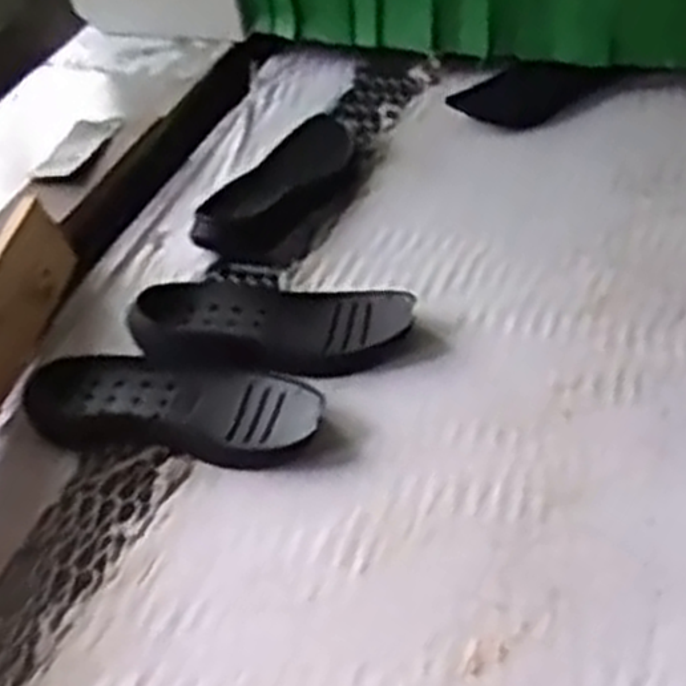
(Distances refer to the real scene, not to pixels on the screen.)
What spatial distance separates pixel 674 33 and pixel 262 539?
87.4 cm

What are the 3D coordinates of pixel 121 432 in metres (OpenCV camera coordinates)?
(-0.206, 0.087, 1.049)

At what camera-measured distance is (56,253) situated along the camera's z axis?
1217mm

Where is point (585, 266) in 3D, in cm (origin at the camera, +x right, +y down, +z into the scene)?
(27.8, -8.8, 119.6)

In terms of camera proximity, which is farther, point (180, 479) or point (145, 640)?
point (180, 479)

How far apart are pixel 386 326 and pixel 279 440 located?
184 mm

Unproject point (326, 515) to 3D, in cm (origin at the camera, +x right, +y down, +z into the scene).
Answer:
(-1.4, 15.4, 94.9)

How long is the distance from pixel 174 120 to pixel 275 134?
132mm

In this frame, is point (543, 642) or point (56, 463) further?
point (56, 463)

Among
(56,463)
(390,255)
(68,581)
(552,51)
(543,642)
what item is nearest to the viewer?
(543,642)

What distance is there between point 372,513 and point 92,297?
48.9cm

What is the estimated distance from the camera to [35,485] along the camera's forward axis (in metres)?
1.030

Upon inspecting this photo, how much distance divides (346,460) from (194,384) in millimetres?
177

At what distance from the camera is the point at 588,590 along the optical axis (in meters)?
0.848

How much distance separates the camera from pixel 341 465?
3.251 ft

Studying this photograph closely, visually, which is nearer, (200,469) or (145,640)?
(145,640)

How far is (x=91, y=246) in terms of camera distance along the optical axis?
4.204 ft

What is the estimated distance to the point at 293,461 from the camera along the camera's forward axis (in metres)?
0.997

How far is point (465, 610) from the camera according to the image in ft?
2.766

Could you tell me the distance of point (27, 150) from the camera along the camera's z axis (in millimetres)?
1440

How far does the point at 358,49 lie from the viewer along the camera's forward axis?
5.131 ft

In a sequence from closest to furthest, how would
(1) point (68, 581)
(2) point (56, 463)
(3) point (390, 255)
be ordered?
1. (1) point (68, 581)
2. (2) point (56, 463)
3. (3) point (390, 255)

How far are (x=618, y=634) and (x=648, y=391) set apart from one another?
0.922 feet
